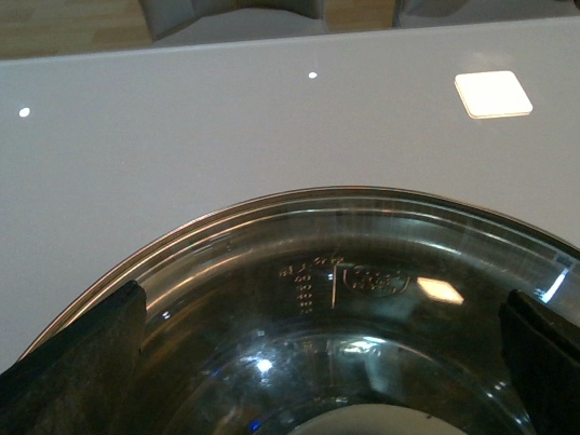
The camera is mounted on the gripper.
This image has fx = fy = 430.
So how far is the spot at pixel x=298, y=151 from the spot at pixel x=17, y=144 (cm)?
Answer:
They're about 29.1 cm apart.
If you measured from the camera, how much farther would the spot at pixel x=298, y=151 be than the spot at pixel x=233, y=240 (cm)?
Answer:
22.8 cm farther.
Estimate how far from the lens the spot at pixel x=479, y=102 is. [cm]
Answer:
That's 43.1 cm.
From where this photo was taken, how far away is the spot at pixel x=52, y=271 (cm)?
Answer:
Looks like 34.2 cm.
